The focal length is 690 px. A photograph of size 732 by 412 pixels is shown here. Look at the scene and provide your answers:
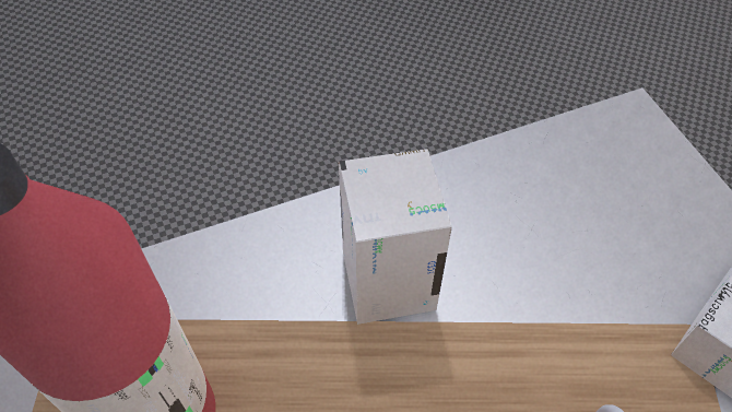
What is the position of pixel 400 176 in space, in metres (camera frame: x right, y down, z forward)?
(0.026, -0.022, 0.520)

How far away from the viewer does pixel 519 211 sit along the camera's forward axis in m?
0.665

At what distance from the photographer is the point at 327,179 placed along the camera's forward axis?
1619 mm

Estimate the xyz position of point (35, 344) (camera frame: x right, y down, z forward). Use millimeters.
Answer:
(-157, 66, 337)

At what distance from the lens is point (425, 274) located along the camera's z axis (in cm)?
54.5

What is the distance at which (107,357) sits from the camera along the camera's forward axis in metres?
0.371

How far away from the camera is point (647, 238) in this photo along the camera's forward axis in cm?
64.7

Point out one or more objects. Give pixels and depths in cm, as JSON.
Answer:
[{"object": "bottle", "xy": [74, 309], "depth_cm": 33.5}]

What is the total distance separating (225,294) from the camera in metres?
0.613

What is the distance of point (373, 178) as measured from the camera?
1.702ft

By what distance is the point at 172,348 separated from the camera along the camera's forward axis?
1.411 ft
